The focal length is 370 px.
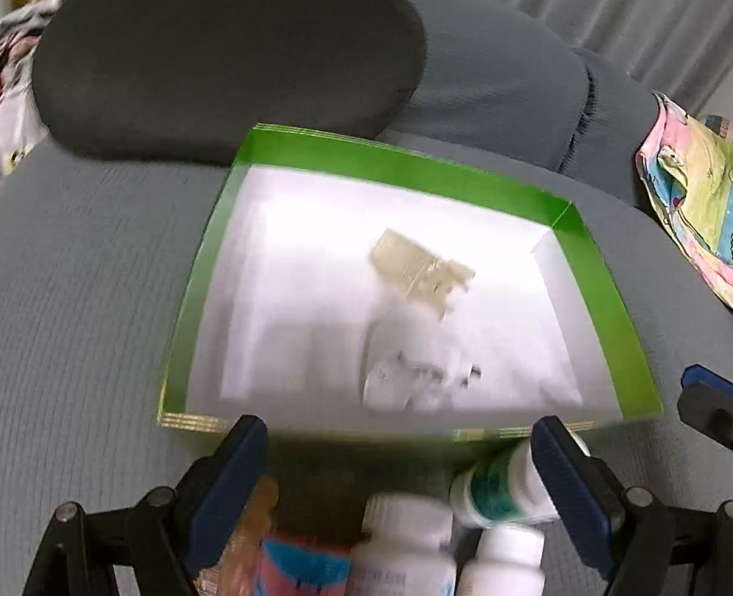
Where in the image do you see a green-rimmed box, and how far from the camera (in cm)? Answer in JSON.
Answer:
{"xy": [604, 300], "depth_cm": 23.2}

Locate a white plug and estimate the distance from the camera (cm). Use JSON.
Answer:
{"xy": [403, 366], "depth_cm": 18.2}

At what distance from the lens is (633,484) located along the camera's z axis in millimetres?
204

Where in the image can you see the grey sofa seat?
[70, 348]

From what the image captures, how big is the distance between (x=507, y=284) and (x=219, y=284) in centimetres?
21.8

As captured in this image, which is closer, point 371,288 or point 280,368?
point 280,368

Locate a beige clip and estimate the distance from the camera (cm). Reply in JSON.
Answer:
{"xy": [418, 272], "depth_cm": 21.5}

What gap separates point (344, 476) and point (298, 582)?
0.072 meters

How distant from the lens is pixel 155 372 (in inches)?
7.12

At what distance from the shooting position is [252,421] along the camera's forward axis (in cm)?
10.1

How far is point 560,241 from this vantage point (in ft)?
0.946

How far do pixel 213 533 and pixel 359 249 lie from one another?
0.224 meters

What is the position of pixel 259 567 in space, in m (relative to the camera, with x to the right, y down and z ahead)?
(-0.043, 0.098, 0.107)

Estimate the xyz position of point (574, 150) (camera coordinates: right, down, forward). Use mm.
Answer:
(333, -250, 508)

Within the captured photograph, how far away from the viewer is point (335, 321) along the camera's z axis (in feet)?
0.757

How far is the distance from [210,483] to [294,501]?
0.343 ft

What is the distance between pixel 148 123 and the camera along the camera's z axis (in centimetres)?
24.6

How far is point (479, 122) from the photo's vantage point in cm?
46.6

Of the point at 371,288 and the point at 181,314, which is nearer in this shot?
the point at 181,314

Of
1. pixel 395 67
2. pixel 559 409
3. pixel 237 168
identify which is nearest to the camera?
pixel 237 168

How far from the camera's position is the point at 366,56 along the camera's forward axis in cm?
26.3
